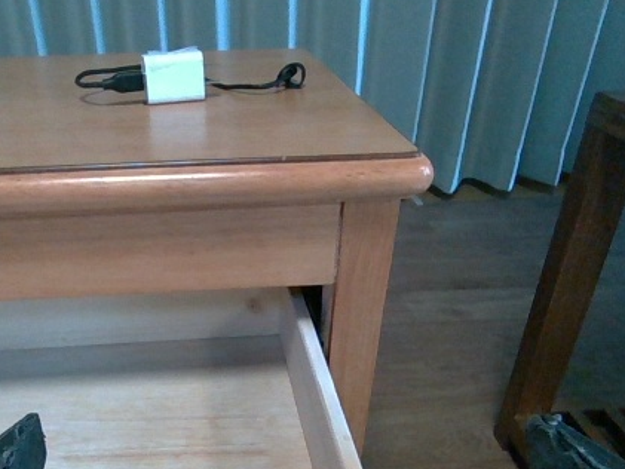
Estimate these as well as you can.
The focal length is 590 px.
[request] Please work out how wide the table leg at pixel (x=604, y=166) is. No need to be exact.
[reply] Approximately 2 inches.
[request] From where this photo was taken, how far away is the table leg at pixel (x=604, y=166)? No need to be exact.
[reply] That's 24 inches.
